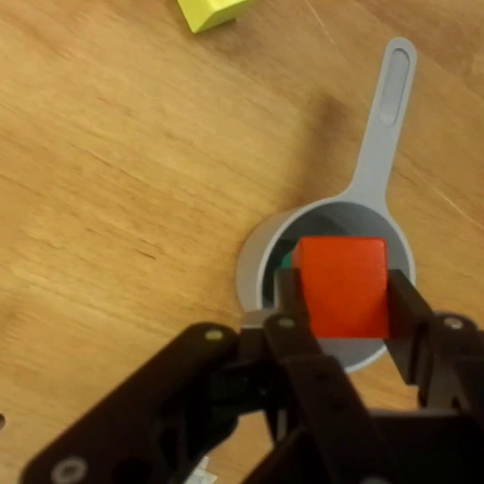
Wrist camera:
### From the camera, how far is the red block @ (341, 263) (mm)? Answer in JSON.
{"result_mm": 162}

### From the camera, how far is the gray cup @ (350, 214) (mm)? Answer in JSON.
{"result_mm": 252}

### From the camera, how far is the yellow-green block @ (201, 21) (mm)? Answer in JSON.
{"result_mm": 255}

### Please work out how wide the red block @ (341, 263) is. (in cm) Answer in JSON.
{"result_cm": 2.8}

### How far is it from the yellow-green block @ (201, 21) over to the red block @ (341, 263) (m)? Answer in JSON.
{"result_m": 0.163}

